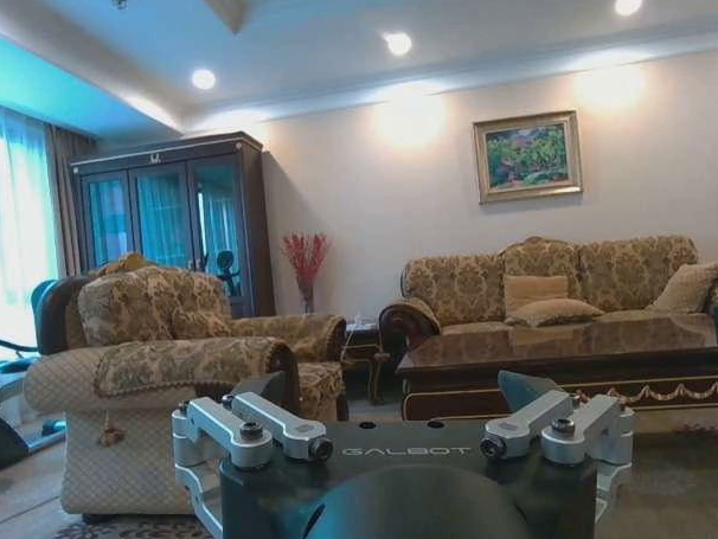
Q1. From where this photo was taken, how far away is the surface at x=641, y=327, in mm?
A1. 2056 millimetres

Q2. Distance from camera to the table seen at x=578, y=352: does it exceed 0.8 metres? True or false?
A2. True

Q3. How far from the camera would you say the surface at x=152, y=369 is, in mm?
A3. 1595 millimetres

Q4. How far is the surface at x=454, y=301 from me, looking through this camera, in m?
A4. 3.522 metres

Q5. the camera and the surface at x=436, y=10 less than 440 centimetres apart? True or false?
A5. True

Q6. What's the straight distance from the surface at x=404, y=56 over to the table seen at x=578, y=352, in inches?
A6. 114.9 inches

